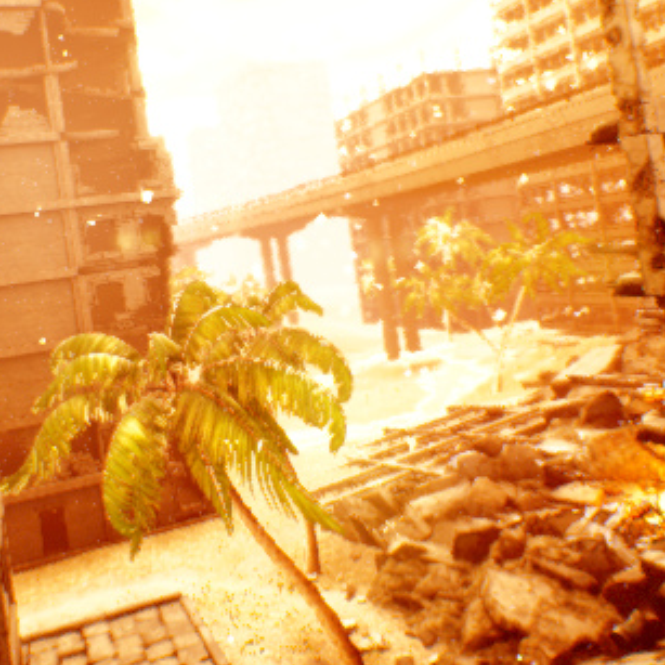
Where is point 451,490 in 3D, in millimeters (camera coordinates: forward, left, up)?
(29623, -4531, -6090)

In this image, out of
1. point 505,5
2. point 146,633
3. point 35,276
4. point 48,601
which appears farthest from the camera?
point 505,5

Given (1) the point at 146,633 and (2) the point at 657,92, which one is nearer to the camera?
(1) the point at 146,633

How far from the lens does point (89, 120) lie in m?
38.7

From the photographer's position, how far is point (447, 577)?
23017 millimetres

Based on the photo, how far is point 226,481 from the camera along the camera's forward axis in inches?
687

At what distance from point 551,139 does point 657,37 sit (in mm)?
16986

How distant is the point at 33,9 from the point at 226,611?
2622cm

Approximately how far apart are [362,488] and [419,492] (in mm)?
3226

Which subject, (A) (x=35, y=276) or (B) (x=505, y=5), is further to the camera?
(B) (x=505, y=5)

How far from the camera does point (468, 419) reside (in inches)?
1702

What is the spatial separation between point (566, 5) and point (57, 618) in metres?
62.6

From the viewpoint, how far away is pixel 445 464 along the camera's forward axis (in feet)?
110

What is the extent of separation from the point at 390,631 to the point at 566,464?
12907mm

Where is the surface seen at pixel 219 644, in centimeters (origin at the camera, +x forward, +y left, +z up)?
(2212, 358, -928)

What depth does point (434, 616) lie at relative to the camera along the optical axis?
71.0 feet

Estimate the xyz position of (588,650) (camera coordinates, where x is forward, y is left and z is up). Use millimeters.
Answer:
(19160, -6089, -7634)

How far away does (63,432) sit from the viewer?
1755 centimetres

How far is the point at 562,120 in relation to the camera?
4608 cm

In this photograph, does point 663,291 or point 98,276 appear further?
point 98,276

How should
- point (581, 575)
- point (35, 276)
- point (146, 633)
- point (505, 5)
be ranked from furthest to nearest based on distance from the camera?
point (505, 5) > point (35, 276) > point (146, 633) > point (581, 575)

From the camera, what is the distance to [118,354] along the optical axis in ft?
59.8

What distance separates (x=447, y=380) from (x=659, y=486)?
42001 millimetres
